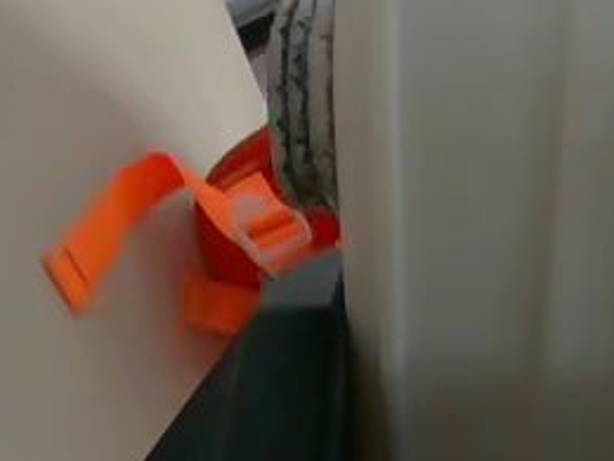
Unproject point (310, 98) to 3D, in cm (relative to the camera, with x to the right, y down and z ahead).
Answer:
(0.0, -1.2, 8.1)

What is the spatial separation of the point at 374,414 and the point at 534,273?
0.056ft

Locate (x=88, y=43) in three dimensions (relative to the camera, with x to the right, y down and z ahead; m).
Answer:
(-0.095, -0.082, 0.420)

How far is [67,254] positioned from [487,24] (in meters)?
0.28

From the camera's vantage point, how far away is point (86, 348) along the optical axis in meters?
0.32

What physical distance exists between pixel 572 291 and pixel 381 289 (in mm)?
14

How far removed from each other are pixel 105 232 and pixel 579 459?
298 mm

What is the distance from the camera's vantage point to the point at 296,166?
85 mm

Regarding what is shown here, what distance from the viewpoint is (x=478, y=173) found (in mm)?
65

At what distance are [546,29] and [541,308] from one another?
2.0 centimetres

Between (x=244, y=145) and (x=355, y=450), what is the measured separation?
0.38m

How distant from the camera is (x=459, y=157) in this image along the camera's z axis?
6.5cm

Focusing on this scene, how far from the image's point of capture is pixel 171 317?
1.252ft

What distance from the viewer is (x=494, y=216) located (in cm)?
6.5

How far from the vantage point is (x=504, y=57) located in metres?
0.06

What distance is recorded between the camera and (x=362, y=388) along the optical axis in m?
0.07

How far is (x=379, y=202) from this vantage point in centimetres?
6.6

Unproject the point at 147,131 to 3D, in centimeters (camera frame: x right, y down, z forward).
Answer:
(-7.4, -4.7, 45.3)
